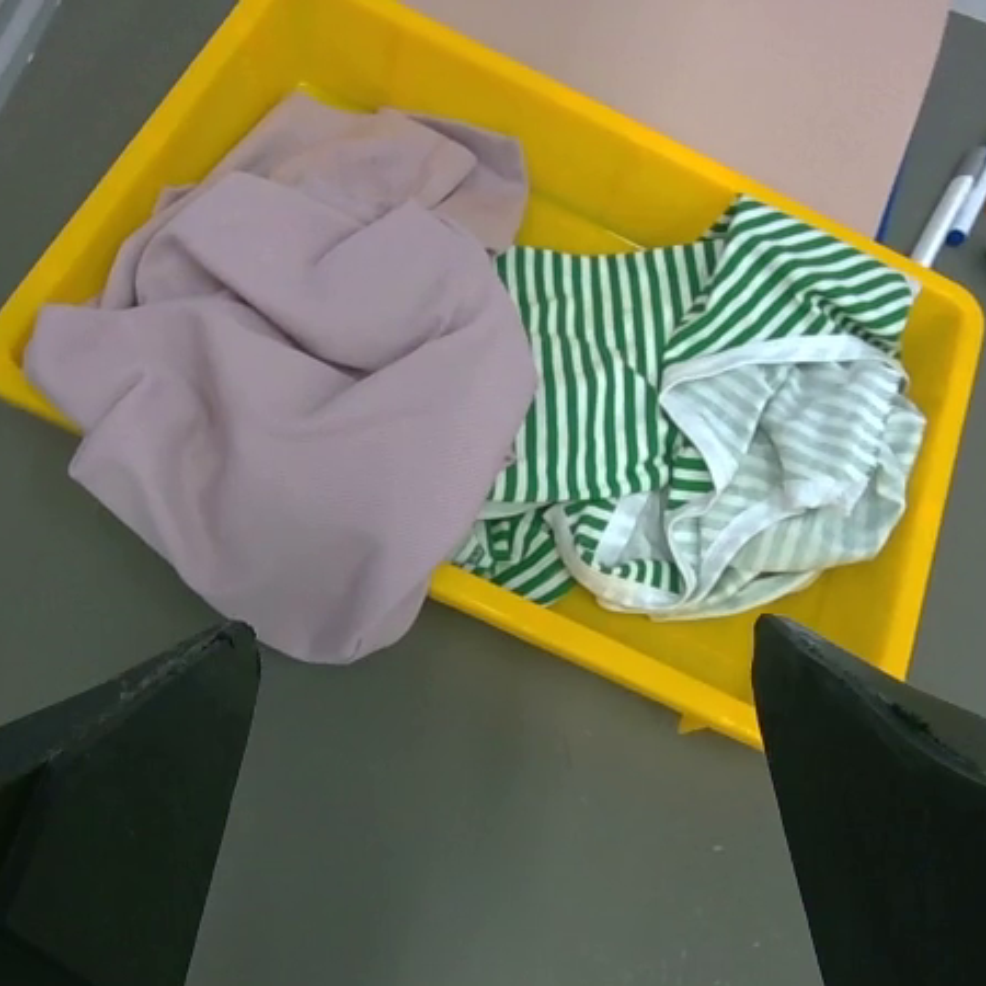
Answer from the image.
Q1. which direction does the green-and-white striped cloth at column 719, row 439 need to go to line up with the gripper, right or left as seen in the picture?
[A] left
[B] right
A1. A

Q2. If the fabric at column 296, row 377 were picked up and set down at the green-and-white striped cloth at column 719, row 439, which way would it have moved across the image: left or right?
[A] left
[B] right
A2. B

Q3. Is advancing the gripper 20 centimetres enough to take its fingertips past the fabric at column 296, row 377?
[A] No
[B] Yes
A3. B

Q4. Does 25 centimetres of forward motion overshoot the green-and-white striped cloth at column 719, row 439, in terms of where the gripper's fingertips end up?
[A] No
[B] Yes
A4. B

